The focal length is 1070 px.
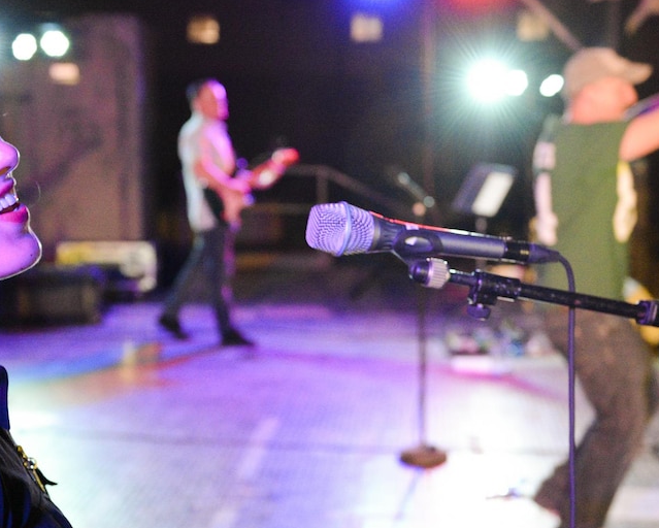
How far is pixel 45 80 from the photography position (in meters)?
11.1

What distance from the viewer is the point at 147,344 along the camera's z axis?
765cm

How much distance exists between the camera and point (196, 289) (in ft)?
33.8

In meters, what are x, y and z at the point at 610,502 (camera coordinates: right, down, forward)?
(0.97, 0.83, 3.84)

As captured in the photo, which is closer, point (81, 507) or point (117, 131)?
point (81, 507)

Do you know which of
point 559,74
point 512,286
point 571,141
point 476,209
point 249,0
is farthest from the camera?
point 249,0

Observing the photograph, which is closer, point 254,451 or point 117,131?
point 254,451

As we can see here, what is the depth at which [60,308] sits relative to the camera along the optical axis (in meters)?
8.56

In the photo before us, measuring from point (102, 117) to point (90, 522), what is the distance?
7.55 meters

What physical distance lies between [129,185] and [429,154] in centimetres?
645

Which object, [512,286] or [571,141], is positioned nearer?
[512,286]

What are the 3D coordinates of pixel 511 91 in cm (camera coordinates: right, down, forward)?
(146, -141, 907)

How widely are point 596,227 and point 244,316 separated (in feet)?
18.1

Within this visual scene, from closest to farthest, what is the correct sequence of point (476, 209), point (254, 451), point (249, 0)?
point (254, 451), point (476, 209), point (249, 0)

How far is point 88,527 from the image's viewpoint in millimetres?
4067

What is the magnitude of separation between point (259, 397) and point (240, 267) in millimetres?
6398

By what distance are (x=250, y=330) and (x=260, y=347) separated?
27.3 inches

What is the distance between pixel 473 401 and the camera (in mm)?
6086

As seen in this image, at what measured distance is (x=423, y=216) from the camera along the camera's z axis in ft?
20.2

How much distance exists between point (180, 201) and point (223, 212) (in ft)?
21.0

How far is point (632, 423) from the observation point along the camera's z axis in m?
3.73

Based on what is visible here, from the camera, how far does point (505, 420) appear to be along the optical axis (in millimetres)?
5709

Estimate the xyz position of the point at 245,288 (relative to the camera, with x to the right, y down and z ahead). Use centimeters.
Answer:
(-84, 24, 1068)
